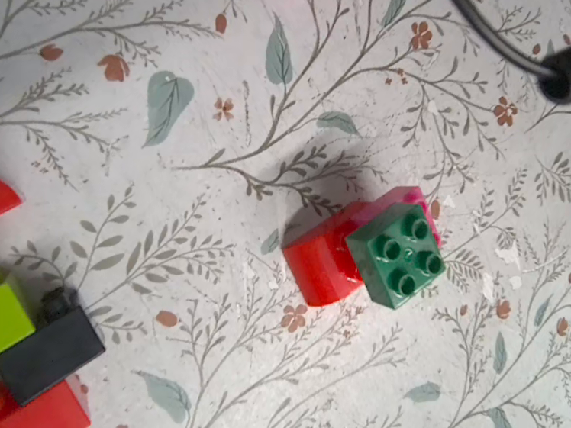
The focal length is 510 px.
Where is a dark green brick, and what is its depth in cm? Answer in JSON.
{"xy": [394, 247], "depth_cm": 21.4}
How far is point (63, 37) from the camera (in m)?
0.210
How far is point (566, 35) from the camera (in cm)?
34.8
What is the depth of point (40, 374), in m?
0.177
